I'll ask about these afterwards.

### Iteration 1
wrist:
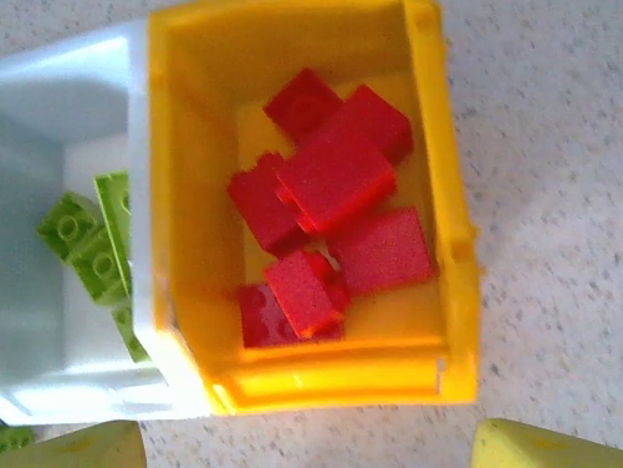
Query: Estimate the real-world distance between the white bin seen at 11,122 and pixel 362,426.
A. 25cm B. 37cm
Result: A.
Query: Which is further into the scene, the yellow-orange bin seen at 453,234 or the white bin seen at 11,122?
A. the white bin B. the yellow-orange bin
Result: A.
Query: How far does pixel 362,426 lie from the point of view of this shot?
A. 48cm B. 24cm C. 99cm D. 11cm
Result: B.

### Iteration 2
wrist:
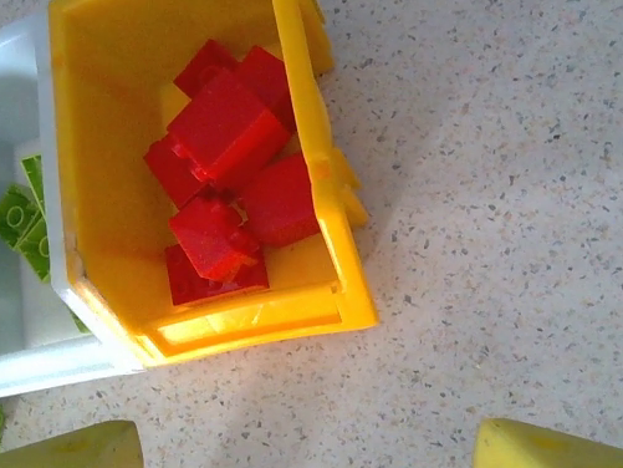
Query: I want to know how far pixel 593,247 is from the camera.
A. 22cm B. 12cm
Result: A.

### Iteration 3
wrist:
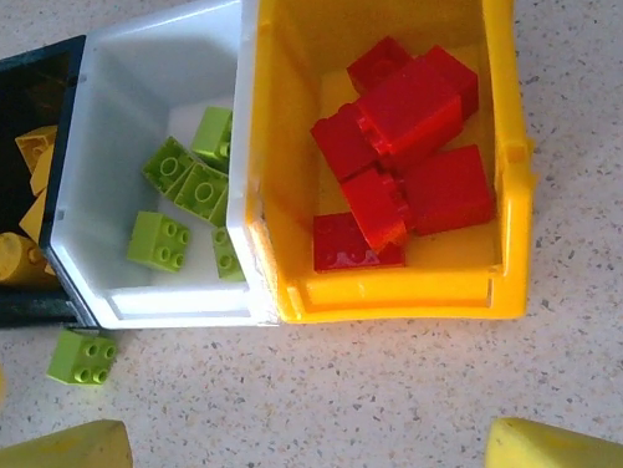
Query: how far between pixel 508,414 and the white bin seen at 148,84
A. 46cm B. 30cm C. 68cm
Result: B.
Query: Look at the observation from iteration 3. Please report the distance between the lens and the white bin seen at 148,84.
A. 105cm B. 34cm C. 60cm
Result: B.
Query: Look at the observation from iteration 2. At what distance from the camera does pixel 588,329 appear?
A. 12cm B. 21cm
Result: B.
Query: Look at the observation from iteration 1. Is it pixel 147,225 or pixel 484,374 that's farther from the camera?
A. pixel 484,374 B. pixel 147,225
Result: A.
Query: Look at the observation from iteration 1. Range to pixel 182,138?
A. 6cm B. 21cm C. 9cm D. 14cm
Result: B.
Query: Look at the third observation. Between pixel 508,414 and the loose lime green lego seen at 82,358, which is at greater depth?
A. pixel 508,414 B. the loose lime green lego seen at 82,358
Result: B.
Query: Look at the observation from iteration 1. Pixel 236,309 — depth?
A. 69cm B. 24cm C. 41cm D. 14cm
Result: B.
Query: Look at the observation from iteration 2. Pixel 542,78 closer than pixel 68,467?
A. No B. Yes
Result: A.
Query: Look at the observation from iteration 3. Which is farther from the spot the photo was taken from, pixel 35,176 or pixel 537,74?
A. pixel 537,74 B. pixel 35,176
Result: B.
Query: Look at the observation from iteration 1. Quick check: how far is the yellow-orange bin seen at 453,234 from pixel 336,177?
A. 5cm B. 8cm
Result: A.
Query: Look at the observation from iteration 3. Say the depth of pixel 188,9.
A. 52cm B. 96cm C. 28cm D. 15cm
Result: C.
